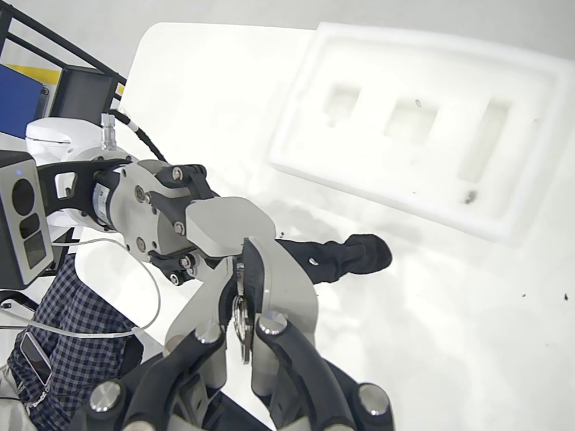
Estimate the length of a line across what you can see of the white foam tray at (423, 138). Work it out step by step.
Actual size ≈ 21.6 cm
Edge pixels: (391, 206), (447, 35)
Apparent size = √((447 - 391)² + (206 - 35)²) = 180 px
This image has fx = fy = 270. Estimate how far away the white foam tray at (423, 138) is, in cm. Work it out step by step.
Distance = focal length × actual size / apparent size = 270 × 21.6 / 180 = 32.4 cm
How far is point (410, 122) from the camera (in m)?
0.330
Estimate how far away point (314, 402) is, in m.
0.063
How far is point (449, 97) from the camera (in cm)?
30.9
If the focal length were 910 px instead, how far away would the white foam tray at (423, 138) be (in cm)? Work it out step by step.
Distance = focal length × actual size / apparent size = 910 × 21.6 / 180 = 109.2 cm
